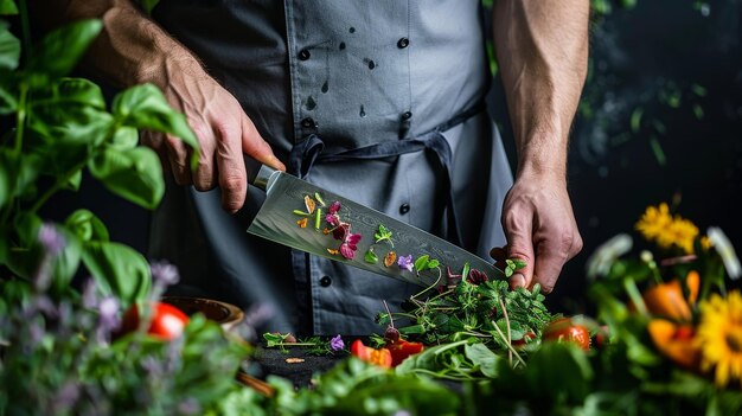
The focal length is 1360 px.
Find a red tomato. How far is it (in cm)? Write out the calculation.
Position in the image: (159, 322)
Endpoints: (123, 320), (187, 322)
Size in pixels = √((187 − 123)² + (322 − 320)²) = 64 px
Real size ≈ 4.5 cm
Depth = focal length × real size / size in pixels = 1360 × 4.5 / 64 = 95.6 cm
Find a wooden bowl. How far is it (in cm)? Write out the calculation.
Position in the image: (209, 309)
Endpoints: (162, 298), (242, 319)
Size in pixels = √((242 − 162)² + (319 − 298)²) = 83 px
Real size ≈ 6.4 cm
Depth = focal length × real size / size in pixels = 1360 × 6.4 / 83 = 104.9 cm
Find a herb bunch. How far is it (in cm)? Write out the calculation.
Position in the image: (475, 314)
Endpoints: (377, 318), (549, 313)
Size in pixels = √((549 − 377)² + (318 − 313)²) = 172 px
Real size ≈ 15.2 cm
Depth = focal length × real size / size in pixels = 1360 × 15.2 / 172 = 120.2 cm
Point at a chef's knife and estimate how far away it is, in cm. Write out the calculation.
Position in the image: (362, 221)
Endpoints: (253, 183), (499, 277)
Size in pixels = √((499 − 253)² + (277 − 183)²) = 263 px
Real size ≈ 25.8 cm
Depth = focal length × real size / size in pixels = 1360 × 25.8 / 263 = 133.4 cm
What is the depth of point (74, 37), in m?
0.923
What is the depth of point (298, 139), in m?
1.461
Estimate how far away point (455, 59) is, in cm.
155.3
